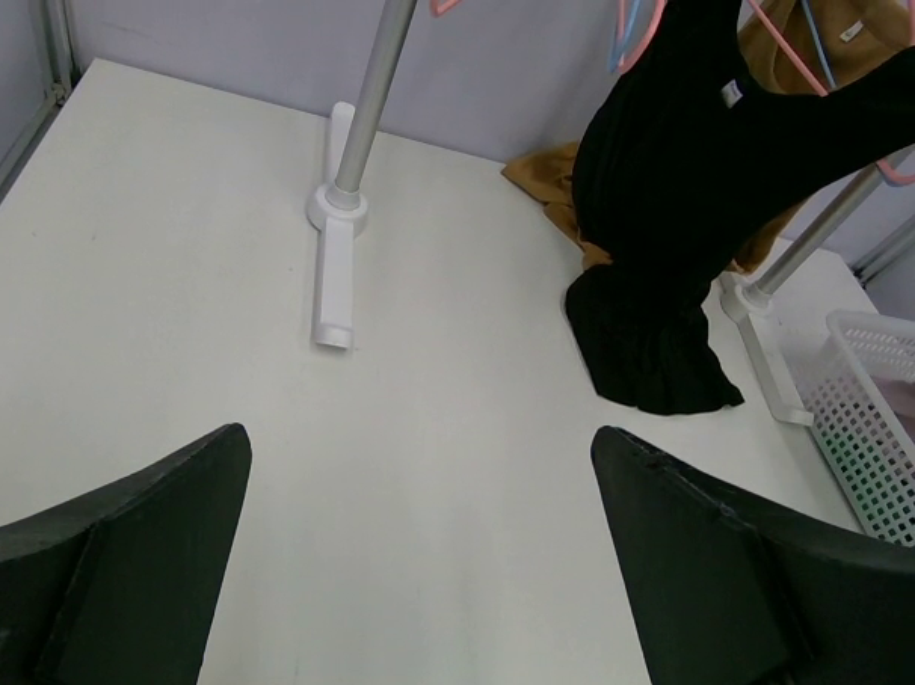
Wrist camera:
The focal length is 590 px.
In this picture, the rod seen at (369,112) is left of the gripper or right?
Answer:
left
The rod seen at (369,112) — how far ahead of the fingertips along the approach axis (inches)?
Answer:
roughly 16.7 inches
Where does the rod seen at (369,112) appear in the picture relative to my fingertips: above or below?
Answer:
above
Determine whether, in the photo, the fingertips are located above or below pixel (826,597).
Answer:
above
